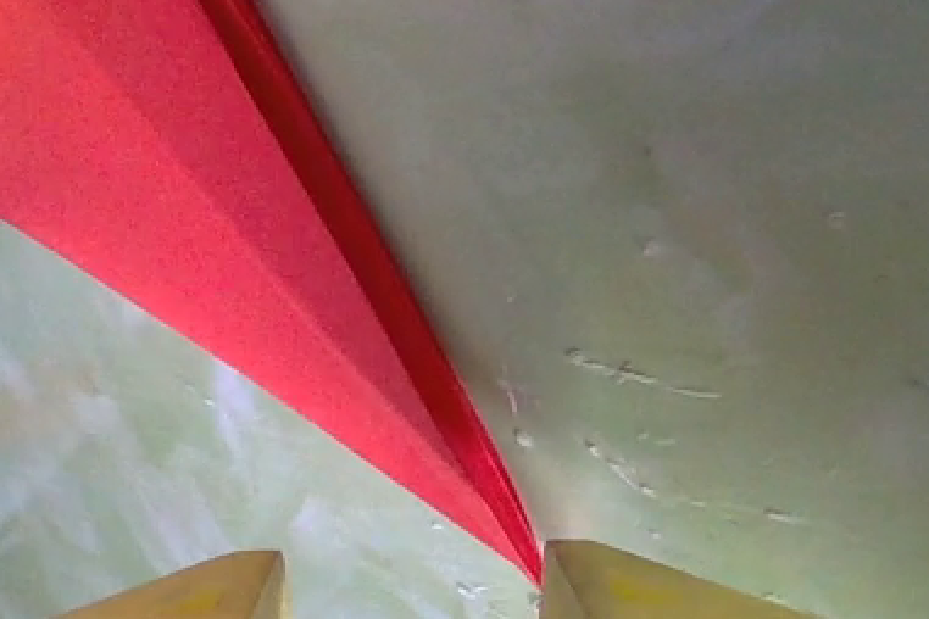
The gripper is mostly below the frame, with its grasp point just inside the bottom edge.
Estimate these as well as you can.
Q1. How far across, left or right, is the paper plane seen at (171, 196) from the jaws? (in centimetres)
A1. left: 3.4

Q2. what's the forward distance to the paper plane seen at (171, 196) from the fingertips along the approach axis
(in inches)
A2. 2.2

